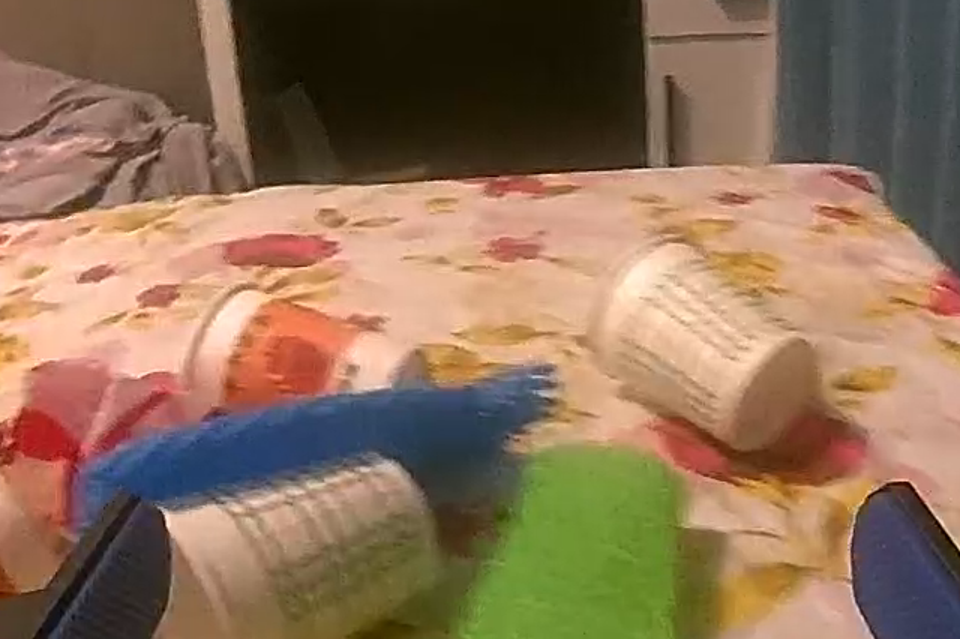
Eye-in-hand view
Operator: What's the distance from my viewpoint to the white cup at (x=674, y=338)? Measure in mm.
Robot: 357 mm, roughly.
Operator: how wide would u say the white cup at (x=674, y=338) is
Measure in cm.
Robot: roughly 5.7 cm
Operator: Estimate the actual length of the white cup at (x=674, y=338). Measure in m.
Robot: I'd guess 0.095 m.
